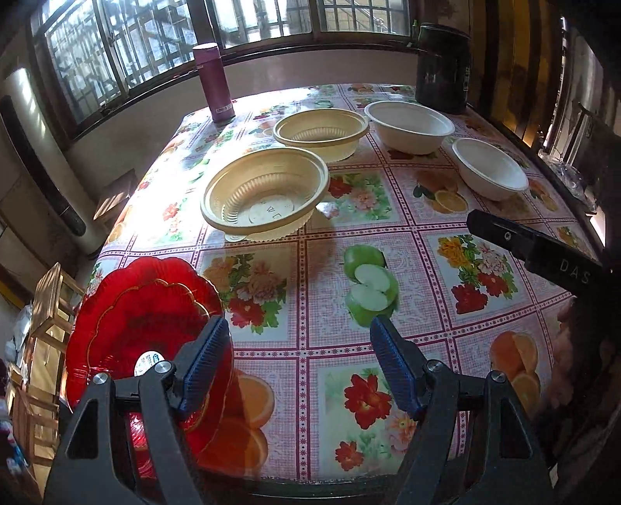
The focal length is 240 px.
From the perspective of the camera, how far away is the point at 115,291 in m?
0.20

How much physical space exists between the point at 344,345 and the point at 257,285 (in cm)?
9.8

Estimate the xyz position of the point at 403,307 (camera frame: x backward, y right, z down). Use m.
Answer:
(-0.188, 0.089, 0.045)

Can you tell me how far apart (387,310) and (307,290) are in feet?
0.24

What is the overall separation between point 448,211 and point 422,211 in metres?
0.04

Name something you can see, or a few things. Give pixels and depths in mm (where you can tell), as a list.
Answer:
- dark kettle [443,63]
- purple flask [214,84]: 450 mm

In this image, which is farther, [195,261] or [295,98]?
[295,98]

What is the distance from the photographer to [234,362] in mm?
180

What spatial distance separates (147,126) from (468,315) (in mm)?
1722

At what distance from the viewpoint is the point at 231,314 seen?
0.690 feet

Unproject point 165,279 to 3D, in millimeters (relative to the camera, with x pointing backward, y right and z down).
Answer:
(-203, -127, 24)

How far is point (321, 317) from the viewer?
19.6 cm

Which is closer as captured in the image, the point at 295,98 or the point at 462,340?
the point at 462,340

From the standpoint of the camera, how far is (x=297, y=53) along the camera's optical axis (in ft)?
3.04

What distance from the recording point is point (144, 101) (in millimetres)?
1009

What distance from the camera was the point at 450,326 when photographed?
0.553 ft

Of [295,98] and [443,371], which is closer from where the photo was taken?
[443,371]

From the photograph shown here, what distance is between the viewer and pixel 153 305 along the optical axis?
0.21 meters
